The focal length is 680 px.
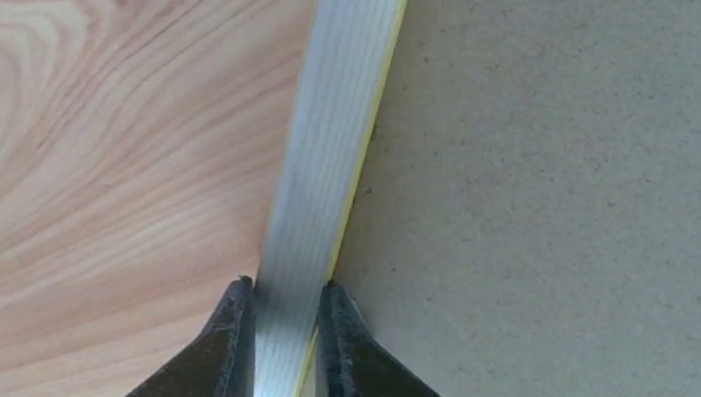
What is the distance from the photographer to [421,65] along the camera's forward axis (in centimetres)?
12.9

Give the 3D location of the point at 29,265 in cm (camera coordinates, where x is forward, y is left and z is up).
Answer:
(18.2, 9.0, -1.9)

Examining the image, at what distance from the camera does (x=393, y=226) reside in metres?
0.15

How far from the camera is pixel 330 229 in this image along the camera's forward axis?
14.4 centimetres

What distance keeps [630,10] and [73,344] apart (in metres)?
0.16

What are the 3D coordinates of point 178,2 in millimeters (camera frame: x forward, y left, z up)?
(143, 37, 42)

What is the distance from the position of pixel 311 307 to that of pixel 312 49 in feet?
0.18

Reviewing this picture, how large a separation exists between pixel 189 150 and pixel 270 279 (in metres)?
0.04

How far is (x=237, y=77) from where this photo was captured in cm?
14.7

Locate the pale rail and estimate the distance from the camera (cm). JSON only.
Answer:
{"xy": [355, 66], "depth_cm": 13.1}

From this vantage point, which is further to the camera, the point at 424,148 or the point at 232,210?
the point at 232,210

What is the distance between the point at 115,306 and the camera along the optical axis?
0.18m

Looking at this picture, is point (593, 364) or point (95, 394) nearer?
point (593, 364)

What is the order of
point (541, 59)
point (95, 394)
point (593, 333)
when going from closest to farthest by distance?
1. point (541, 59)
2. point (593, 333)
3. point (95, 394)

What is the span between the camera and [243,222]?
162mm

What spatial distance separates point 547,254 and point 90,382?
13.6 centimetres

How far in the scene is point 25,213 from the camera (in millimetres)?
174

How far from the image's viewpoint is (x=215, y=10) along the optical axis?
0.14 m
